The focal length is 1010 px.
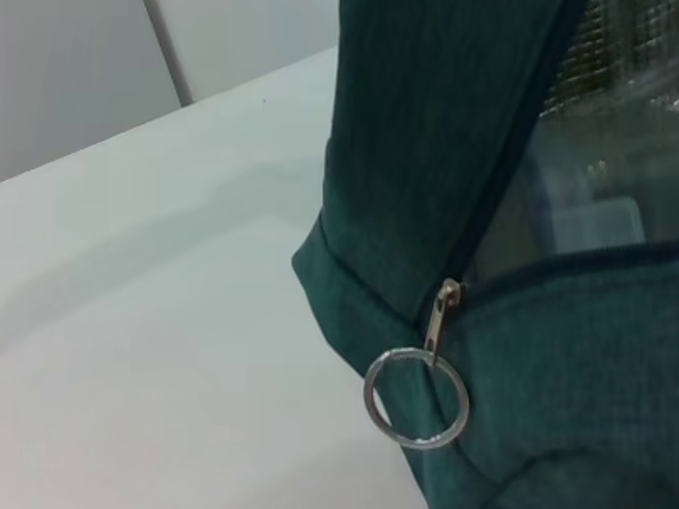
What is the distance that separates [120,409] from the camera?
19.21 inches

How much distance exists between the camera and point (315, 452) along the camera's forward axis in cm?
43.1

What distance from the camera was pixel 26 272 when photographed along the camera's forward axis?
24.66 inches

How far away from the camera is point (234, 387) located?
1.580ft

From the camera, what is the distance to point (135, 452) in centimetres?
45.9

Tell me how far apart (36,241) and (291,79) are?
0.860 ft

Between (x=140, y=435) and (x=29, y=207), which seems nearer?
(x=140, y=435)

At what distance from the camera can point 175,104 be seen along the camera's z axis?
1646 mm

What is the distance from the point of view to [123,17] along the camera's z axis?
1.56 meters

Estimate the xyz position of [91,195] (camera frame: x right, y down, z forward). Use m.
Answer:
(-0.172, -0.041, 0.707)

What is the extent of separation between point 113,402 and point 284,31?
0.64m

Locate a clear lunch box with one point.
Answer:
(622, 195)

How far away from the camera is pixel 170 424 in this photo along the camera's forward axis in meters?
0.47

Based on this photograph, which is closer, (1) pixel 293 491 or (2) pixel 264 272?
(1) pixel 293 491

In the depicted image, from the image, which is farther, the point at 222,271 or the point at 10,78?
the point at 10,78

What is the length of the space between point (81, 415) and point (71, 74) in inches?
46.10

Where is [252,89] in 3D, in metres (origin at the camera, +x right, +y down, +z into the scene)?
(-0.071, -0.135, 0.827)

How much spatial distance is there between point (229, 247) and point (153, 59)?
107.8 cm
